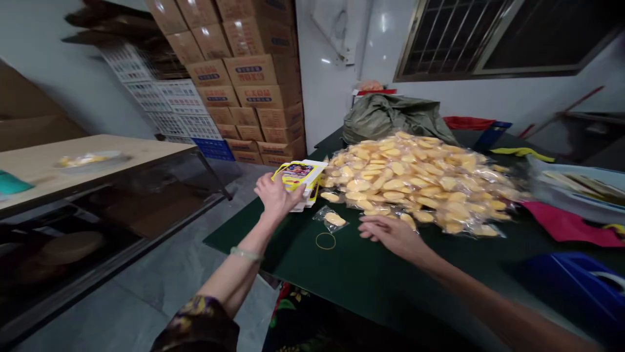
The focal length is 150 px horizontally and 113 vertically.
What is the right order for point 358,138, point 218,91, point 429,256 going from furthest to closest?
point 218,91 → point 358,138 → point 429,256

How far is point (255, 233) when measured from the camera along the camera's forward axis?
28.3cm

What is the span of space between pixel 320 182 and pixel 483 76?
8.149 ft

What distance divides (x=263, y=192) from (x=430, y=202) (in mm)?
445

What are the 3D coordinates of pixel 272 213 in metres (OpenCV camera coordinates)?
(-0.073, 0.099, 0.296)

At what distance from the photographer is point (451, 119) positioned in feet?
5.329

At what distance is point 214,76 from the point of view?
1.480m

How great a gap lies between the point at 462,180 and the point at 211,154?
3.190 metres

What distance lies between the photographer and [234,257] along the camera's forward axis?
0.259 m

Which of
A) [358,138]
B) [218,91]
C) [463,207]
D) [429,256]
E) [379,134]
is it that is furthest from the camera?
[218,91]

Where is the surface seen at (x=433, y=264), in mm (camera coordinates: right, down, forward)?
(169, 166, 214)

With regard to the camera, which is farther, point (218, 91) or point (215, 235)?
point (218, 91)

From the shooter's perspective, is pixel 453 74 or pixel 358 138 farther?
pixel 453 74

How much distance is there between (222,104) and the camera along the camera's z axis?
1695 millimetres

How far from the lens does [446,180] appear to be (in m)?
0.426

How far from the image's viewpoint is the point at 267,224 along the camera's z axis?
288 mm

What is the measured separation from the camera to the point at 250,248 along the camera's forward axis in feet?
0.889

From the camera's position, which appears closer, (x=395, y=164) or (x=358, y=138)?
(x=395, y=164)

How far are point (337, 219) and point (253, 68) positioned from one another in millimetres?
1684

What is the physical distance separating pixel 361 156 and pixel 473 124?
1.952m

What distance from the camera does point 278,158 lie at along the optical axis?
201.7 centimetres

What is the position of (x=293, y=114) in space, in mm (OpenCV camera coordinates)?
(-192, -834, 1635)

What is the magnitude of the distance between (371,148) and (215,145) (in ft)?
8.758
